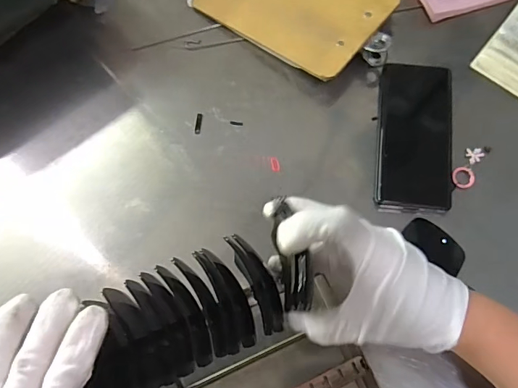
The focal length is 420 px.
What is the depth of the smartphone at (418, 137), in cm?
45.4
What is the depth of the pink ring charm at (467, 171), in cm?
44.9
